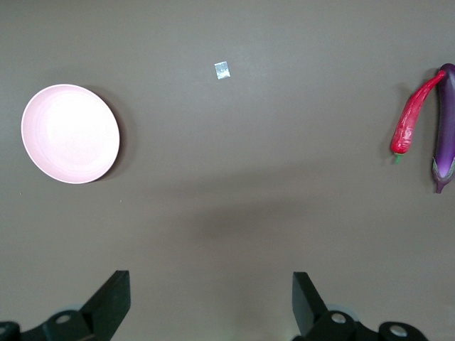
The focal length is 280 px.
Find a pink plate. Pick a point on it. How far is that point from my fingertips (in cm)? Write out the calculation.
Where the fingertips would meet: pixel (212, 277), depth ≈ 16.4 cm
Pink plate: pixel (70, 128), depth ≈ 55.9 cm
Forward = object depth − fingertip depth = 55.9 − 16.4 = 39.5 cm
Right of the fingertips ≈ -31.6 cm
Down from the fingertips ≈ -15.5 cm
Distance = √(forward² + right² + down²) = √(39.5² + (-31.6)² + (-15.5)²) = 52.9 cm
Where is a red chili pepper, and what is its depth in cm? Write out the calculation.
Location: (402, 138)
Edge pixels: (394, 153), (430, 79)
Span in the image = √((430 − 394)² + (153 − 79)²) = 82 px
True span ≈ 14.9 cm
Distance from the camera = focal length × true span ÷ span in the image = 280 × 14.9 ÷ 82 = 50.9 cm
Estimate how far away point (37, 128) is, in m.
0.553
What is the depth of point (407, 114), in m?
0.530
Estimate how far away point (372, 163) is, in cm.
56.5
